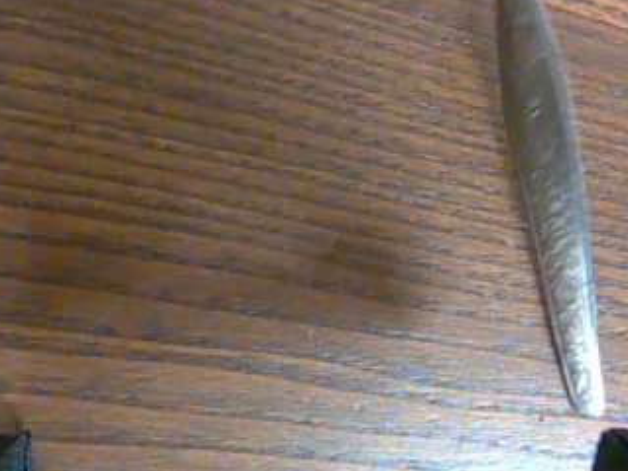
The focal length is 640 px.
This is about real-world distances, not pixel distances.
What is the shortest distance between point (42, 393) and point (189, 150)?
0.045 m

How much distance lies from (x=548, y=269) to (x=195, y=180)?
69 mm

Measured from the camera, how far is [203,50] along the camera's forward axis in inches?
4.06

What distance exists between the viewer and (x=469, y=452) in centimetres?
12.1

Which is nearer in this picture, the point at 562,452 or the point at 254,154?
the point at 254,154

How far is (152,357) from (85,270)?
0.018 metres

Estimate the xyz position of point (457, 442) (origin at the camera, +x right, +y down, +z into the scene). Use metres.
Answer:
(0.027, 0.039, 0.120)

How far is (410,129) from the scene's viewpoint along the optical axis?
0.371 feet

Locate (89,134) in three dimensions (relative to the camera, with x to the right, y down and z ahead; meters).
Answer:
(-0.035, -0.016, 0.100)

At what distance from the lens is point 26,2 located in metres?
0.096

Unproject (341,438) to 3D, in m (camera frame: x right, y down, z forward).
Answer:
(0.005, 0.036, 0.114)

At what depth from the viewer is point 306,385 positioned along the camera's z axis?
11.2 centimetres

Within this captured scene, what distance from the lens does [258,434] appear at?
110 mm

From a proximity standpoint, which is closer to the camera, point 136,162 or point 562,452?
point 136,162

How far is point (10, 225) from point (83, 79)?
2.5 centimetres

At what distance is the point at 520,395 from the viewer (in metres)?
0.123

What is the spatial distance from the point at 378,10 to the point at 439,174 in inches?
1.20

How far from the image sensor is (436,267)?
116mm

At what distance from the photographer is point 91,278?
0.101 meters

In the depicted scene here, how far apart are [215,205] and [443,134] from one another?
4.3cm
